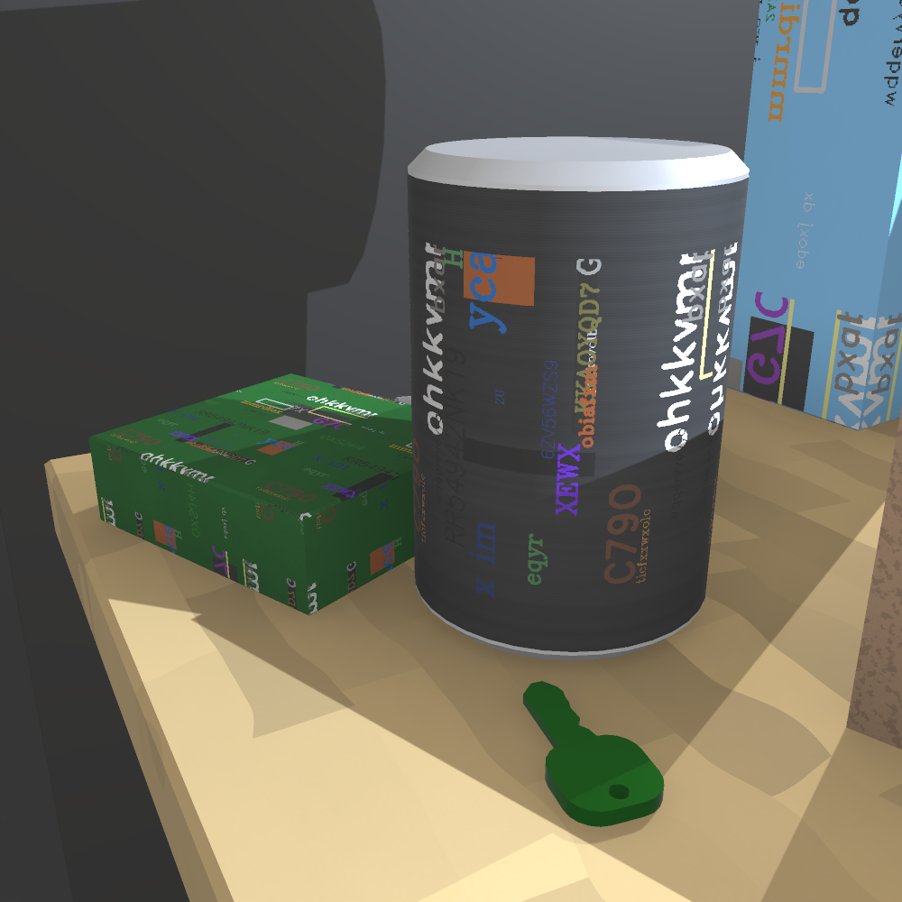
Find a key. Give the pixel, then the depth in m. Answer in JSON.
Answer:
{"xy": [592, 765], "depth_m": 0.187}

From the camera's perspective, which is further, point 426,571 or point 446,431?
point 426,571

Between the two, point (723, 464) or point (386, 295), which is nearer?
point (723, 464)

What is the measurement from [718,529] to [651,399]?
0.102 meters

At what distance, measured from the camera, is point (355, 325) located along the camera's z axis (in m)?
0.674

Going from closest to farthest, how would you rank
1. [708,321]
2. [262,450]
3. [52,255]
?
[708,321], [262,450], [52,255]

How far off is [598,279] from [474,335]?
0.092 feet

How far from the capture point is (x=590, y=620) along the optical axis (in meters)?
0.218

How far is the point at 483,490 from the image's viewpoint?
21.3cm

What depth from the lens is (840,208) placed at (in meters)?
0.352

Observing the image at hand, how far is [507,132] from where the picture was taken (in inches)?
26.82

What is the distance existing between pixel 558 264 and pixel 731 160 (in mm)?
45

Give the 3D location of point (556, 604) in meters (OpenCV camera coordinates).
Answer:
(0.023, 0.034, 0.217)

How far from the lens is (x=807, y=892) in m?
0.163

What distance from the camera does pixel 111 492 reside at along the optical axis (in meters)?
0.287

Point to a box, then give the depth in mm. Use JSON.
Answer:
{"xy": [269, 486], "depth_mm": 251}

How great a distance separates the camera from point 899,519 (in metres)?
0.184

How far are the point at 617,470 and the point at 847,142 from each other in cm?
20.6

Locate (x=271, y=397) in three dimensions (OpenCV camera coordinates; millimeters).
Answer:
(-58, -17, 318)
